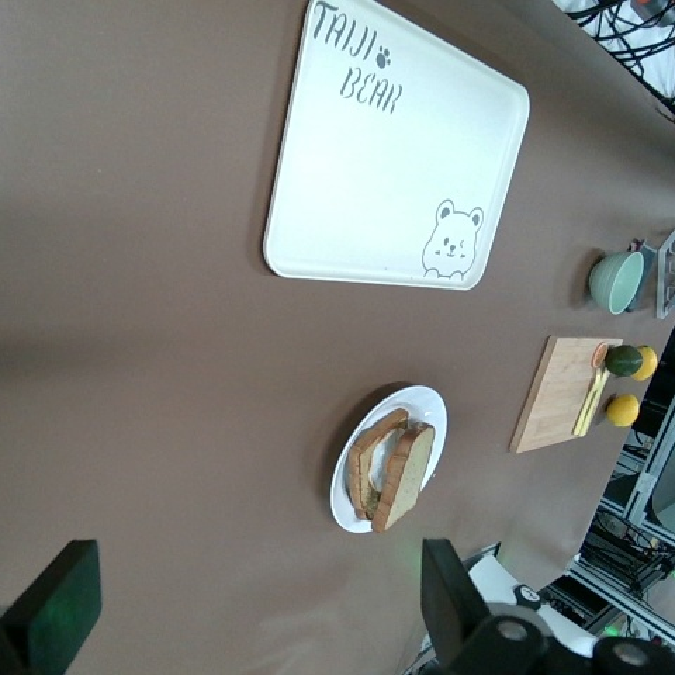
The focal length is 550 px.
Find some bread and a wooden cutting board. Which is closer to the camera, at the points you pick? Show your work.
Bread: at (407, 464), depth ≈ 69.7 cm
Wooden cutting board: at (563, 380), depth ≈ 107.3 cm
Comparison: 69.7 < 107.3
Closer: bread
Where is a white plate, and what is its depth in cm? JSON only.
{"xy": [425, 407], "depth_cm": 76.1}
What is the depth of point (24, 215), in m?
0.389
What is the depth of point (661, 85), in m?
0.931
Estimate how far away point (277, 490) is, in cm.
66.6
